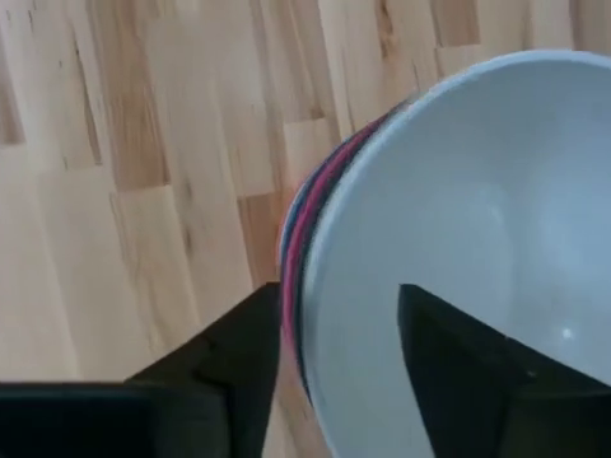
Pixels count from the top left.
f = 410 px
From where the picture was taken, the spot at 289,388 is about 12.9 in away.
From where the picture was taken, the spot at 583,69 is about 4.9 in away.
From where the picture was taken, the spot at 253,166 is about 12.4 in away.
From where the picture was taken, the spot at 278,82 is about 12.4 in away.
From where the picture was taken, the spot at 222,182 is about 12.3 in away.
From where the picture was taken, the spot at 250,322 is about 3.2 in away.
